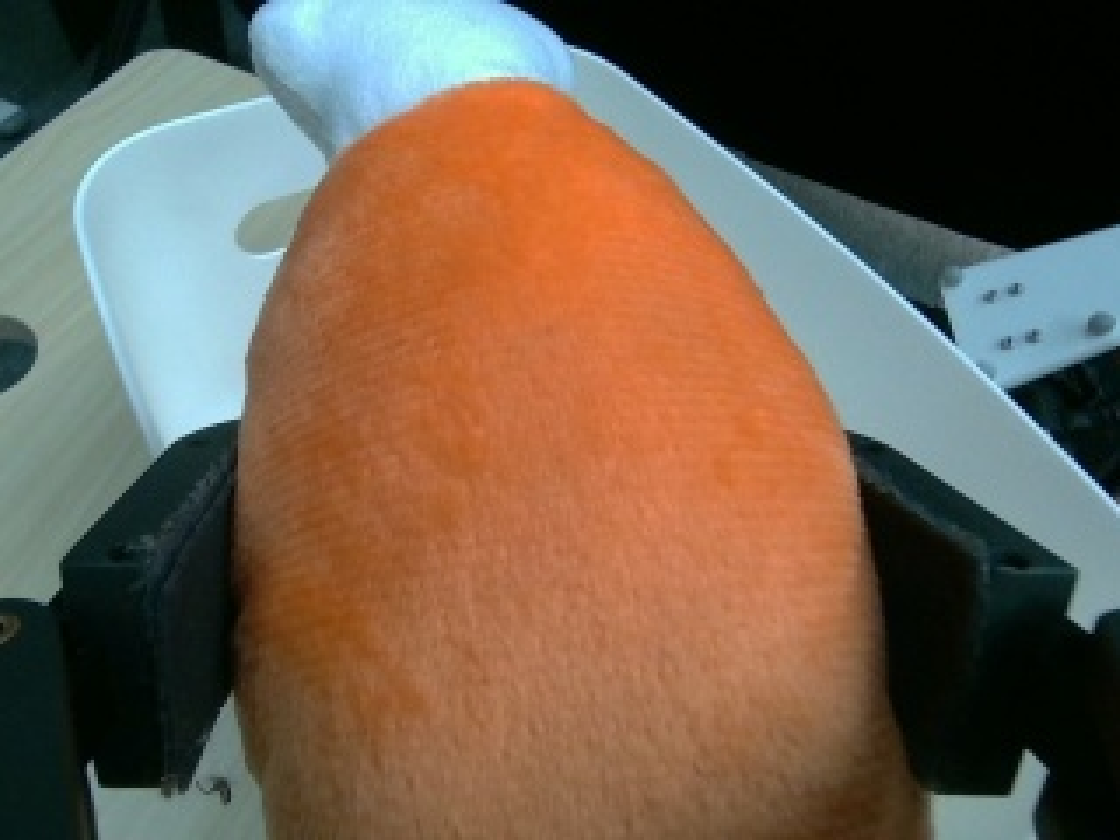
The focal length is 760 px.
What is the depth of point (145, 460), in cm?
31.9
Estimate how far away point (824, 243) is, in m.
0.226
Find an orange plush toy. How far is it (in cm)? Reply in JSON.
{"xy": [561, 621], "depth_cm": 5.7}
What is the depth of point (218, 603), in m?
0.075
